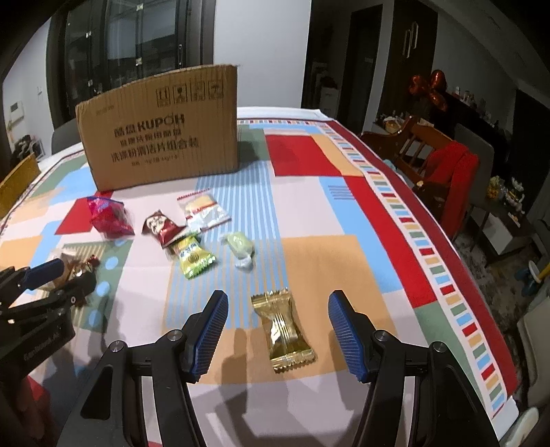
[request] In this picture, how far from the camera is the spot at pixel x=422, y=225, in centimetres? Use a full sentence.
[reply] The camera is separated from the spot at pixel x=422, y=225 by 23.8 centimetres.
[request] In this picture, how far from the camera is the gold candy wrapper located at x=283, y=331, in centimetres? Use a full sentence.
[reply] The camera is separated from the gold candy wrapper located at x=283, y=331 by 13.6 centimetres.
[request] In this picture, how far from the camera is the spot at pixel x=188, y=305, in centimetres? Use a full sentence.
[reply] The camera is separated from the spot at pixel x=188, y=305 by 15.1 centimetres.
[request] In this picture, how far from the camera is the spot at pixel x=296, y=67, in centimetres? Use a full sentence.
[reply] The camera is separated from the spot at pixel x=296, y=67 by 105.8 centimetres.
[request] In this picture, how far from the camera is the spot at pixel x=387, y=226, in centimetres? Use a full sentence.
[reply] The camera is separated from the spot at pixel x=387, y=226 by 23.0 centimetres.
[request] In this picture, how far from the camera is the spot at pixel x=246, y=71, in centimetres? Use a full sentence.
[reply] The camera is separated from the spot at pixel x=246, y=71 by 104.6 centimetres.
